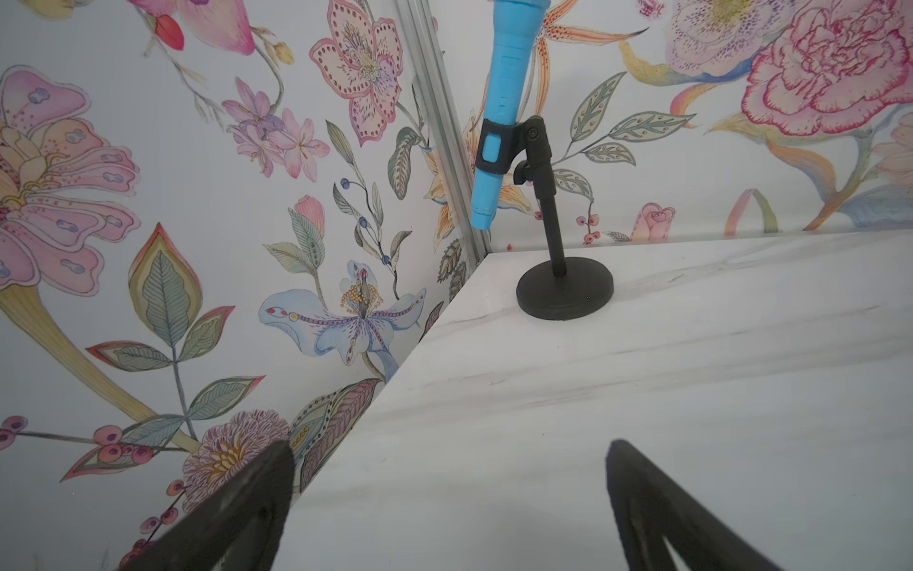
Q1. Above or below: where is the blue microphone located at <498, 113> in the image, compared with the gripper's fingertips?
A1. above

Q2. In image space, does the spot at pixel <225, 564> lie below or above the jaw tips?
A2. below

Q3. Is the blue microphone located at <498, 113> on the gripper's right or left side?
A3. right

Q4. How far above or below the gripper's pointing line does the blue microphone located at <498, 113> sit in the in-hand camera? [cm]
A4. 8.2 cm up

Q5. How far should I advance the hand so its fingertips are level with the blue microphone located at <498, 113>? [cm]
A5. 27.7 cm

